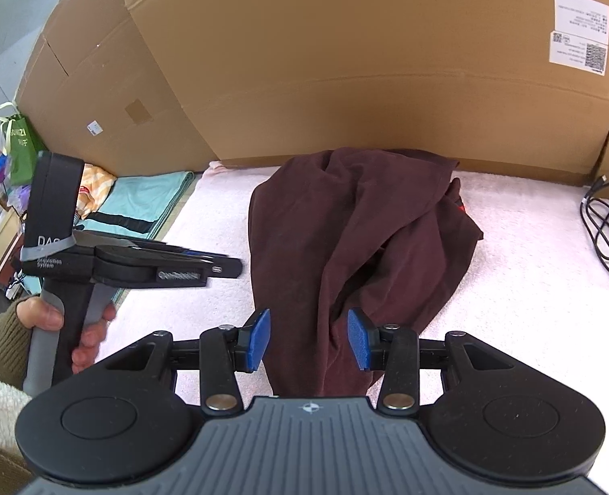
| the surface at (481,325) depth estimate | 266 mm |
| depth to the surface at (438,182) | 300 mm |
| range offset the surface at (525,280) behind the surface at (86,315) | 121 mm |
| depth to the surface at (354,72) | 315 mm |
| the surface at (288,73) depth (from camera) | 346 mm |
| real distance the surface at (525,280) to the surface at (288,73) | 382 mm |
